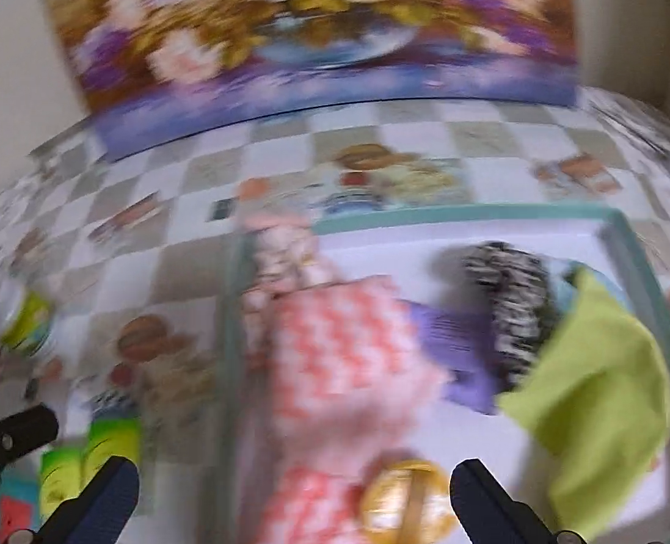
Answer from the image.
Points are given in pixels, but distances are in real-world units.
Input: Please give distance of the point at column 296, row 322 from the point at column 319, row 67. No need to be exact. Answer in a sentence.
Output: The real-world distance between the point at column 296, row 322 and the point at column 319, row 67 is approximately 307 millimetres.
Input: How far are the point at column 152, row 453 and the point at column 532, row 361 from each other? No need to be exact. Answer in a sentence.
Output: The straight-line distance between the point at column 152, row 453 and the point at column 532, row 361 is 236 millimetres.
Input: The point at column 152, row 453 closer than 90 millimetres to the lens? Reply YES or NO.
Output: NO
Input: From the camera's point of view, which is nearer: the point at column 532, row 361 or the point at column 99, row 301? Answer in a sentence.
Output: Comparing how far the point at column 532, row 361 and the point at column 99, row 301 are from the camera, the nearer is the point at column 532, row 361.
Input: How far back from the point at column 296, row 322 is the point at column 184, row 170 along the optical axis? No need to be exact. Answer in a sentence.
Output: The depth of the point at column 184, row 170 exceeds that of the point at column 296, row 322 by 186 millimetres.
